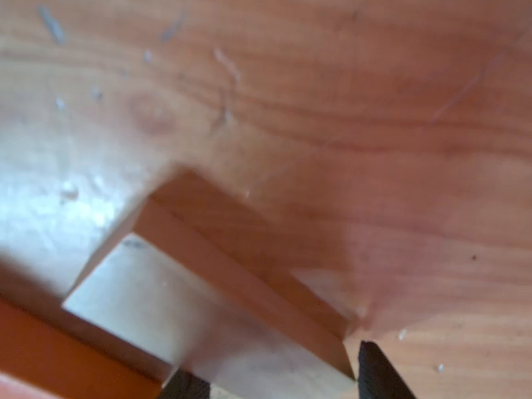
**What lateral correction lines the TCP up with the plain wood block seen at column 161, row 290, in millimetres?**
left 28

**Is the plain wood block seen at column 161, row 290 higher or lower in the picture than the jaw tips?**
higher

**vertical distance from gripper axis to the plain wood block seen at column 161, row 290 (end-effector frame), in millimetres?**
up 37

